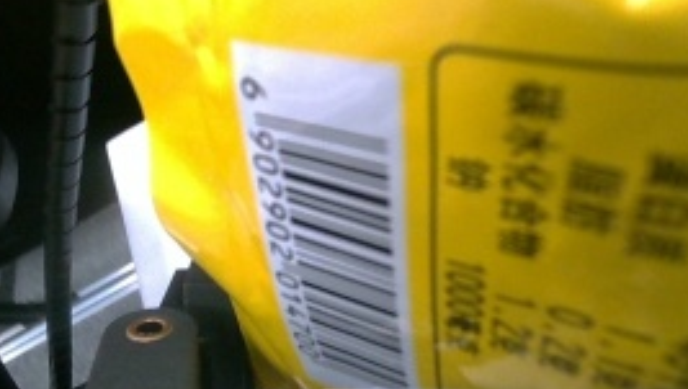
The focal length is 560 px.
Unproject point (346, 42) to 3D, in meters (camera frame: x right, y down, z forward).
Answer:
(0.000, -0.012, 0.046)

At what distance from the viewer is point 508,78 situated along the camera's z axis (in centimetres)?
4.3

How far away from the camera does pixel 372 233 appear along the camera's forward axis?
56 millimetres

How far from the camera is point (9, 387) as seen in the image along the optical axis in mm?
316

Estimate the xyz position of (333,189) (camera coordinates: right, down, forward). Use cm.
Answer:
(-0.1, 0.0, 5.4)

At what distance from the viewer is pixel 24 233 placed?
1.16 metres

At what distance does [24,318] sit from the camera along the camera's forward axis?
115.3 centimetres

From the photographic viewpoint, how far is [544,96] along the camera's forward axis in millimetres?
43

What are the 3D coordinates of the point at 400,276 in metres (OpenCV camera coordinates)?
(0.006, 0.009, 0.058)

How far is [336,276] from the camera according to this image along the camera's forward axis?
6.1 centimetres

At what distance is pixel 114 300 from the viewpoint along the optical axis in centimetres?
115.8

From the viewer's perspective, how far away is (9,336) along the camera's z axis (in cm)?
115.5
